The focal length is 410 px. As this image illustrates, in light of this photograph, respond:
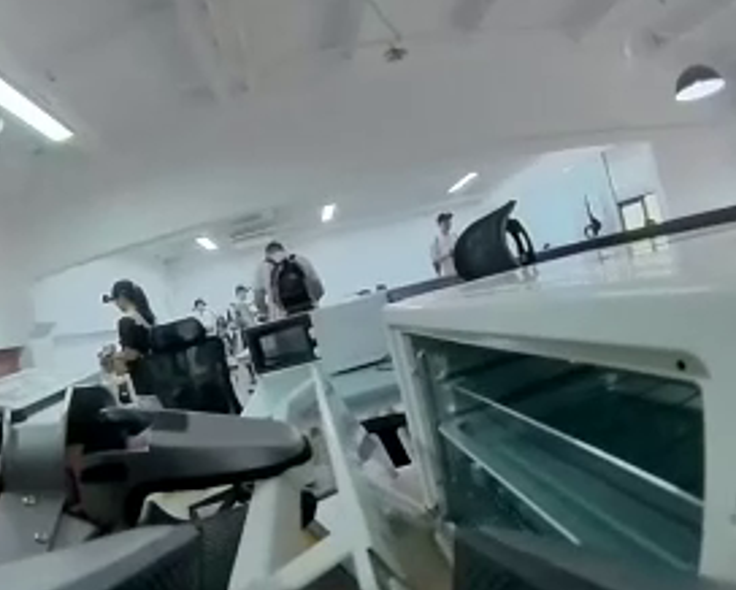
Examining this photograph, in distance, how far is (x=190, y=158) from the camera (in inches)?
149.19

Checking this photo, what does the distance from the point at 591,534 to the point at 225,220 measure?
415.6 cm

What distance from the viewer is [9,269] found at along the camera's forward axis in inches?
129.36

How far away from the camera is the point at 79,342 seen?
4057 mm

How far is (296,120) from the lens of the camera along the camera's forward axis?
395.5 cm

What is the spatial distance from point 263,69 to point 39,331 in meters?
3.67

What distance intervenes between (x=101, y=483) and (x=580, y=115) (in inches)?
214.31

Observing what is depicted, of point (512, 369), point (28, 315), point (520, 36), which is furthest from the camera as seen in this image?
point (520, 36)

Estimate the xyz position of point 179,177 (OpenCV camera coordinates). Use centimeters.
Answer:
(-186.4, -121.1, 377.7)

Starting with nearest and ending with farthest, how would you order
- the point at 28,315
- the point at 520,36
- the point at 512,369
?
the point at 512,369, the point at 28,315, the point at 520,36

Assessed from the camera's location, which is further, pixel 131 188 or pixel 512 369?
pixel 131 188

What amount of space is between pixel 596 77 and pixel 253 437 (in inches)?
226.40

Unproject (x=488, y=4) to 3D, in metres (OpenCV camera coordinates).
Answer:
(1.211, -2.834, 3.523)

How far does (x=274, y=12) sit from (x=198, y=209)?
6.426ft

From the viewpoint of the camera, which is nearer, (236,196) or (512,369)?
(512,369)

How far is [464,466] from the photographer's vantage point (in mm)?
393

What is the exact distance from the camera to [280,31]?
130.44 inches

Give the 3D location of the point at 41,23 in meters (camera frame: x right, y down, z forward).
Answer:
(-2.148, -1.917, 2.003)

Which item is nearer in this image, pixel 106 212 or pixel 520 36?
pixel 106 212

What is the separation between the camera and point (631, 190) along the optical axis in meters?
4.93

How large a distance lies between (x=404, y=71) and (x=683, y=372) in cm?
467.7

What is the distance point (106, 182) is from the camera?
3637 mm

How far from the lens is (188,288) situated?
5.54 metres
